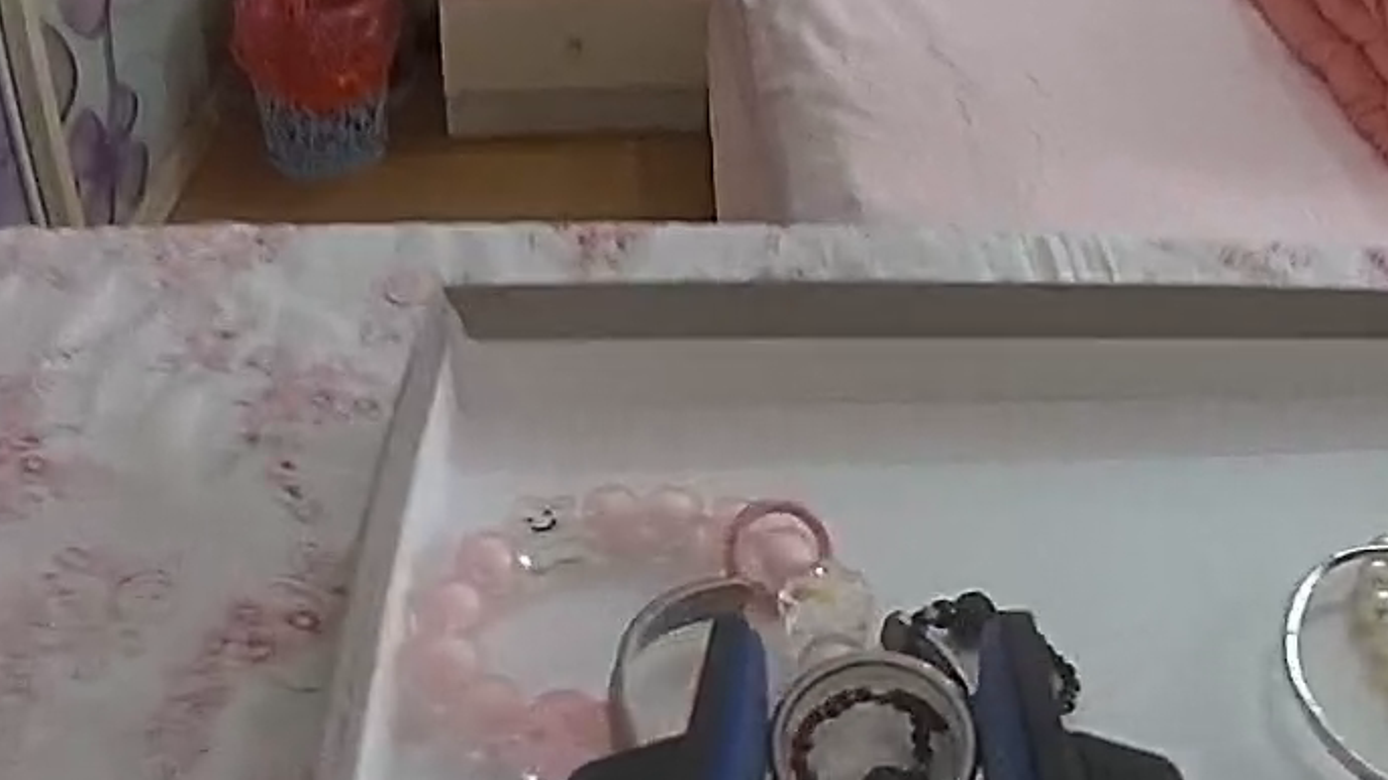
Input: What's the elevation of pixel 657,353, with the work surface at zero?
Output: 0.02m
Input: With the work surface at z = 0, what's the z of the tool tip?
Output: 0.08m
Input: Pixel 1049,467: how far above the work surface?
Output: 0.00m
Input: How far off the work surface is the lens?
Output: 0.19m
